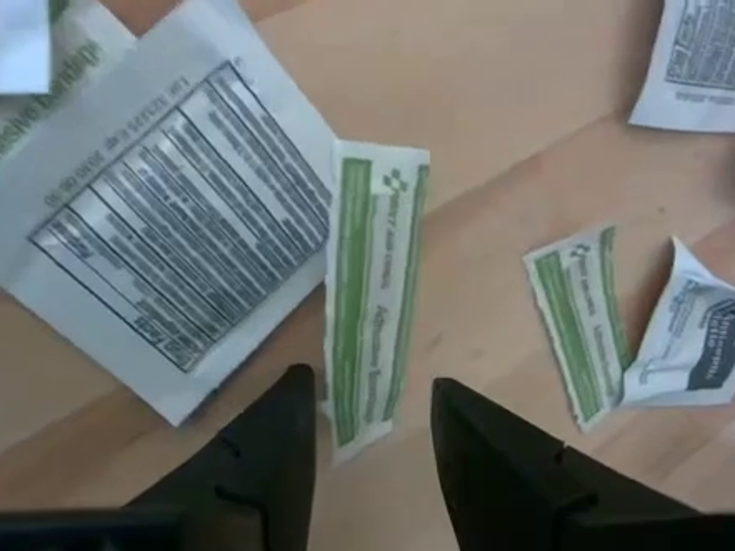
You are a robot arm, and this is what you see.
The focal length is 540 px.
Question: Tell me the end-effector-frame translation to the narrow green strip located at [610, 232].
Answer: right by 5.8 cm / up by 2.7 cm / forward by 3.2 cm

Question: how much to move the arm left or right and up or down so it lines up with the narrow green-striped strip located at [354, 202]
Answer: left by 0.5 cm / up by 3.9 cm

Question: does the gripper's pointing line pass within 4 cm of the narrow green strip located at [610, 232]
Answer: no

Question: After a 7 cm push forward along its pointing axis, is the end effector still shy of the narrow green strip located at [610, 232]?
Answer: no

